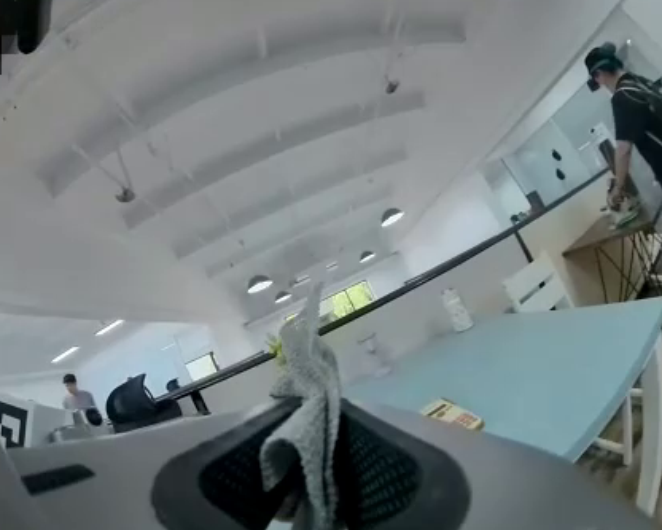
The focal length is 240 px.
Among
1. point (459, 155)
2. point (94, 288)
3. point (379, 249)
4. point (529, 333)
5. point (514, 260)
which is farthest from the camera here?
point (379, 249)

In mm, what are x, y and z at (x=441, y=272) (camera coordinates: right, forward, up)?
(515, 1071, -34)

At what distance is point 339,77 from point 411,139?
2567mm

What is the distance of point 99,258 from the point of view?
2.459 metres

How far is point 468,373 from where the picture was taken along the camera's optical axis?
54.0 centimetres

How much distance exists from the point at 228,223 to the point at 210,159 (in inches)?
61.92

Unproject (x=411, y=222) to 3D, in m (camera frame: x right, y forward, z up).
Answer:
(2.153, 6.271, 1.157)

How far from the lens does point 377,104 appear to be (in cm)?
348.3

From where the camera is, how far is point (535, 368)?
1.276 feet

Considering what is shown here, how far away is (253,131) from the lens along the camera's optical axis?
3.006m

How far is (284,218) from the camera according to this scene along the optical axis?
5165mm

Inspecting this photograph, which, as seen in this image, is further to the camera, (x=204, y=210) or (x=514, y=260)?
(x=204, y=210)

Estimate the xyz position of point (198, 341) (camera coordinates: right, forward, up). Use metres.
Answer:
(-2.928, 4.719, -1.674)

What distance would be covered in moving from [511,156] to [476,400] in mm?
5944

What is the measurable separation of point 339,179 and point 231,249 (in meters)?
2.799

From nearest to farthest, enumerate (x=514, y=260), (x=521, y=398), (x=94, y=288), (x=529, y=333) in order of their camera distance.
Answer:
(x=521, y=398)
(x=529, y=333)
(x=514, y=260)
(x=94, y=288)

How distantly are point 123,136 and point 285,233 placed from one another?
4021 millimetres

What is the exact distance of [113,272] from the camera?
2.677 m

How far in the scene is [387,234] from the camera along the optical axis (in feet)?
20.732

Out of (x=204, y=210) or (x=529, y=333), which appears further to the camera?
(x=204, y=210)

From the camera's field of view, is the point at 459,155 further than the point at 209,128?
Yes

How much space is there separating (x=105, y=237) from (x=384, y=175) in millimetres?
5508

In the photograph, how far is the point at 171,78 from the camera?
173.7cm
